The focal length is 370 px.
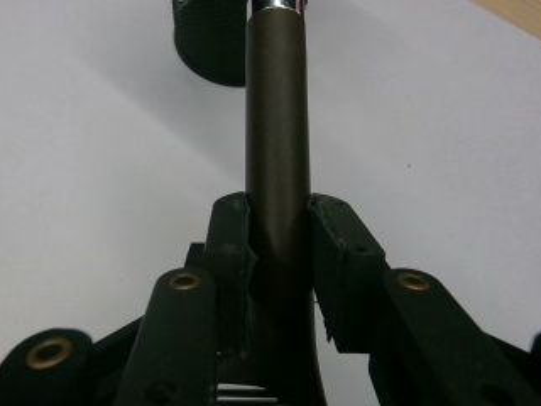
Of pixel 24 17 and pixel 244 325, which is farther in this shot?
pixel 24 17

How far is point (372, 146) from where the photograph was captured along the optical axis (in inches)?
9.16

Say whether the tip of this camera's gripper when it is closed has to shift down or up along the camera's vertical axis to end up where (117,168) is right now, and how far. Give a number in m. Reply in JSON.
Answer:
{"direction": "up", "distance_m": 0.026}

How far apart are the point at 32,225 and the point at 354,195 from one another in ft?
0.58

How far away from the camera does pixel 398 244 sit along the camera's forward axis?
0.691 feet

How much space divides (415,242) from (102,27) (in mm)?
239

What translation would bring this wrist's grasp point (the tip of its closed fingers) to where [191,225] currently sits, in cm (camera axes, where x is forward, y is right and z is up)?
(8.3, -4.4, -0.6)

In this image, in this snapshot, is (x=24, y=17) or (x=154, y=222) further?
(x=24, y=17)

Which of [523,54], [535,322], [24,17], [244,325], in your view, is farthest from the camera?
[523,54]

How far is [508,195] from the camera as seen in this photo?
234 millimetres

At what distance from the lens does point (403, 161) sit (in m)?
0.23

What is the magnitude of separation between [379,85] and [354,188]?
82mm

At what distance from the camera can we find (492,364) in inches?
2.04

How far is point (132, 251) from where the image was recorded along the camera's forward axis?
0.610 feet

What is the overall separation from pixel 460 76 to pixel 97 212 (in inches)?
10.05

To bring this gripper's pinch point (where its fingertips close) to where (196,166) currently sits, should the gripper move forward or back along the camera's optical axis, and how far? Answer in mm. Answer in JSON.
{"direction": "forward", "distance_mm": 97}

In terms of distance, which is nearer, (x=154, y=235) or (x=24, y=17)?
(x=154, y=235)

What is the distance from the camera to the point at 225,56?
0.714 feet

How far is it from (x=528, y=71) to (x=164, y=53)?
0.26 metres

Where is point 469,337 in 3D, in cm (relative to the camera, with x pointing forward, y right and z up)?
(5.8, 3.0, -2.0)

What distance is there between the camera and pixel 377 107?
0.802ft

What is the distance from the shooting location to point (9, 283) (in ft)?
0.56

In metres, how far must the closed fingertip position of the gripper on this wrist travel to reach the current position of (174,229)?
0.10

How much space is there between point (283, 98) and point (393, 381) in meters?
0.06

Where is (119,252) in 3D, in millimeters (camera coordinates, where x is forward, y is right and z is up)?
(185, -78, -26)

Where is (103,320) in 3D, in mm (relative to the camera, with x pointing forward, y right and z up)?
(172, -80, -57)

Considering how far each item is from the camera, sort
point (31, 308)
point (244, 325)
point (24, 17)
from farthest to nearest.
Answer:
point (24, 17) > point (31, 308) > point (244, 325)
